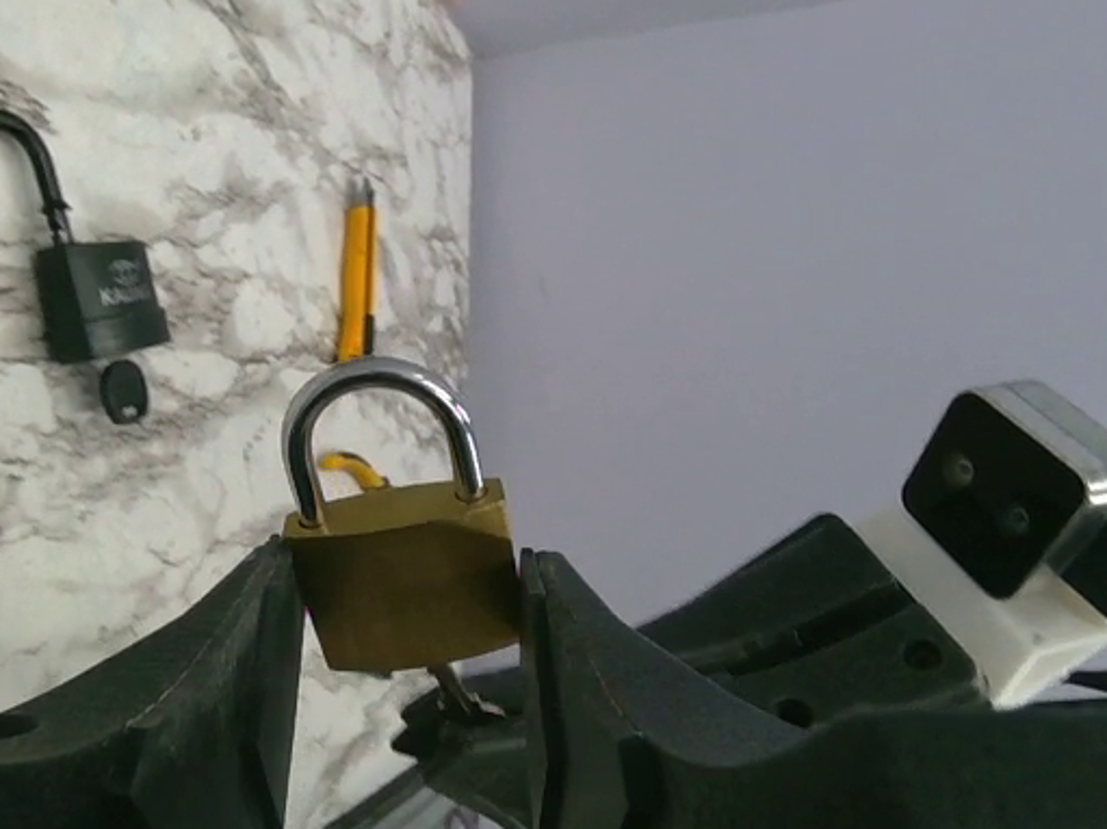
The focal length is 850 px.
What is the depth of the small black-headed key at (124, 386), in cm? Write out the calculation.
True size ~ 2.8 cm
Opposite edges: (124, 360), (124, 423)
Size in pixels = 423 - 360 = 63 px
Distance = focal length * true size / size in pixels = 850 * 2.8 / 63 = 37.8 cm
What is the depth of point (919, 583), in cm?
21.3
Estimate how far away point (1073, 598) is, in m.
0.201
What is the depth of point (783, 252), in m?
0.811
